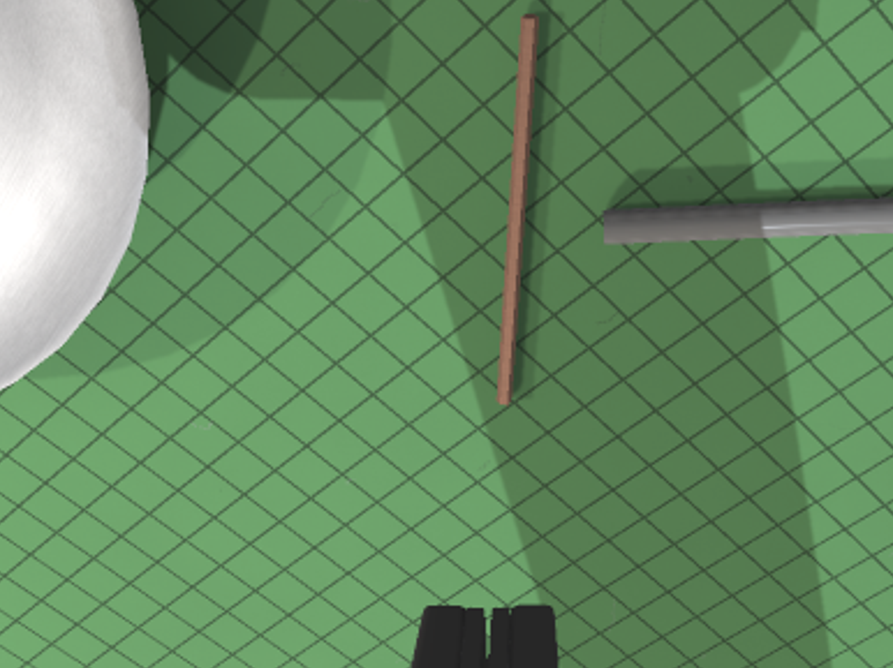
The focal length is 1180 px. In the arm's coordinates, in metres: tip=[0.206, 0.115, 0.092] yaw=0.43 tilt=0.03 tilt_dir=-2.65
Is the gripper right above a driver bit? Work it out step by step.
Driver bit: at (517, 202)
Going straight down, the gripper lands at: (528, 283)
Error right in the picture: about -0.001 m
Error up in the picture: about 0.019 m
Picture right, in the arm's axes = (cos(yaw), sin(yaw)) = (cos(0.43), sin(0.43)) = (0.909, 0.417)
Picture up, in the arm's axes = (-sin(yaw), cos(yaw)) = (-0.417, 0.909)
Move = error right * picture right + error up * picture up = -0.001 * (0.909, 0.417) + 0.019 * (-0.417, 0.909) = (-0.009, 0.017) m
Goal = tip + move = (0.206, 0.115) + (-0.009, 0.017) = (0.197, 0.132) m
Length of the move = sqrt((-0.009)^2 + 0.017^2) = 0.019 m
Lined up (within 0.02 m)? 0.019 < 0.02, so yes
